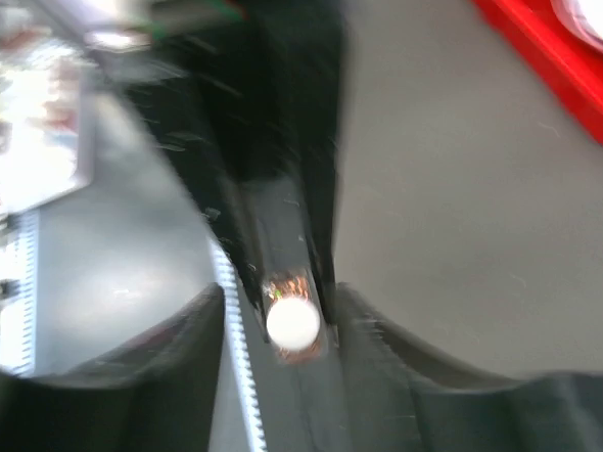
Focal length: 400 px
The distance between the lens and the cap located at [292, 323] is 13.8 cm.
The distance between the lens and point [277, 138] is 16.3 cm.
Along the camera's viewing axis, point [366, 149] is 50.7 cm out.
